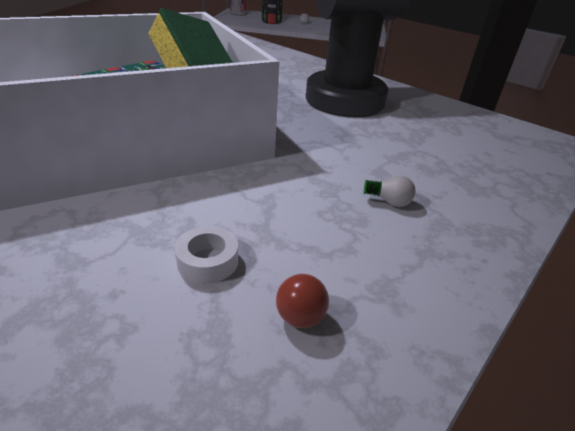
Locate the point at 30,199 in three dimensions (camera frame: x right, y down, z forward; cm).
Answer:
(-25.6, -1.6, 40.1)

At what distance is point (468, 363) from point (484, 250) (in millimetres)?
140

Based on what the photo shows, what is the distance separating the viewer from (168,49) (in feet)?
1.50

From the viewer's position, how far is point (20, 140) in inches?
14.45

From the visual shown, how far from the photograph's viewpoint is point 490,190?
1.580ft

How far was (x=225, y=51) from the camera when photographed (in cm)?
49.3

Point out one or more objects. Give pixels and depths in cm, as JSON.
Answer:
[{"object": "ball", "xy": [302, 301], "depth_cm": 28.1}, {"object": "bulb", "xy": [392, 190], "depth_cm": 42.4}]

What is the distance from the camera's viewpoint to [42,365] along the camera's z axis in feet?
0.88

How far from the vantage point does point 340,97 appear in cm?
61.2

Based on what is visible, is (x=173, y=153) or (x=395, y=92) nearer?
(x=173, y=153)

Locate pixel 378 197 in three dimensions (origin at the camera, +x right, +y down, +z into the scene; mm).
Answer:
(103, -21, 455)

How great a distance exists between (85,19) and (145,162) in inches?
10.57

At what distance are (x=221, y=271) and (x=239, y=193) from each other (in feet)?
0.43

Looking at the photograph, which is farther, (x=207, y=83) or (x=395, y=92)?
(x=395, y=92)

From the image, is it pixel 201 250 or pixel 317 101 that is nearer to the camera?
pixel 201 250

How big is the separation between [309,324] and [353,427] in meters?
0.07

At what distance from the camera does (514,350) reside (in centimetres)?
106.4

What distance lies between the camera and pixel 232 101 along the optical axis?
0.44 meters
